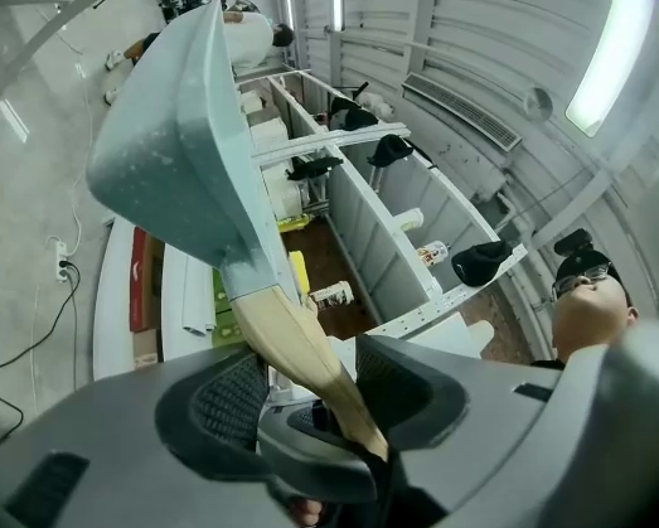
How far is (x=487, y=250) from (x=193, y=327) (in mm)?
1174

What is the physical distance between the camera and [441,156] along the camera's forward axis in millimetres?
1443

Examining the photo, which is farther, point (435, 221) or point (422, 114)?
point (422, 114)

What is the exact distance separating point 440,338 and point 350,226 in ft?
2.44

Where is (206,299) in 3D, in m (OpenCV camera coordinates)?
(-0.587, 0.181, 0.804)

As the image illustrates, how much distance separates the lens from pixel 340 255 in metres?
1.42

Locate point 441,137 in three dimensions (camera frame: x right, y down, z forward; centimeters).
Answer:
(101.3, -107.7, 134.7)

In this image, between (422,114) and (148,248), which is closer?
(148,248)

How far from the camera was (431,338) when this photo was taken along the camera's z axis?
655 millimetres

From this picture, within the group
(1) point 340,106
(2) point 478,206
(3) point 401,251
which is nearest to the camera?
(3) point 401,251

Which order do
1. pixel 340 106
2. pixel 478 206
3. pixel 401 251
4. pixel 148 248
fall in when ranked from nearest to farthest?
pixel 401 251
pixel 148 248
pixel 340 106
pixel 478 206

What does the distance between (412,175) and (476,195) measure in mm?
767

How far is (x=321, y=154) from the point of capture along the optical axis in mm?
966

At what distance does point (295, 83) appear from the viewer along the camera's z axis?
1773mm

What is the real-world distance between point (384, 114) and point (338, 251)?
1235mm

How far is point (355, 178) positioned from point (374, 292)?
2.159 ft

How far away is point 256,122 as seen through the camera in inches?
41.09

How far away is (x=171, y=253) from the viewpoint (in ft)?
2.28

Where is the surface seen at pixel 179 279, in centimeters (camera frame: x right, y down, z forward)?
(-64.3, 7.9, 68.3)

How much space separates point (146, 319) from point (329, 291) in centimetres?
97.8

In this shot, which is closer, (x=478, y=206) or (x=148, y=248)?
(x=148, y=248)

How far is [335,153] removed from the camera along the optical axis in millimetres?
884

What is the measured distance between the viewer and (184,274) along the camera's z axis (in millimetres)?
709
